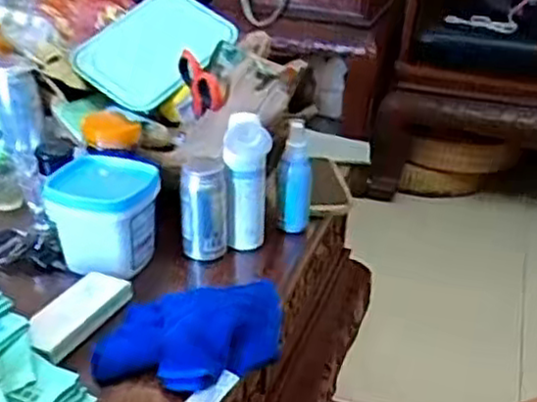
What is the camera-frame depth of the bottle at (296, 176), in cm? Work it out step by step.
Edge pixels: (295, 120), (294, 233)
Physical size parallel to the image plane ≈ 13.0 cm
Size in pixels = √((295 − 294)² + (233 − 120)²) = 113 px
Focal length ≈ 710 px
Depth = focal length × physical size ÷ size in pixels = 710 × 13.0 ÷ 113 = 81.7 cm
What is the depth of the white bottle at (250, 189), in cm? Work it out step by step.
Edge pixels: (250, 112), (238, 250)
Physical size parallel to the image plane ≈ 14.8 cm
Size in pixels = √((250 − 238)² + (250 − 112)²) = 139 px
Depth = focal length × physical size ÷ size in pixels = 710 × 14.8 ÷ 139 = 75.6 cm
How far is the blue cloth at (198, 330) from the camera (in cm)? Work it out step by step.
Edge pixels: (91, 360), (283, 322)
Physical size parallel to the image plane ≈ 17.8 cm
Size in pixels = √((283 − 91)² + (360 − 322)²) = 196 px
Depth = focal length × physical size ÷ size in pixels = 710 × 17.8 ÷ 196 = 64.5 cm
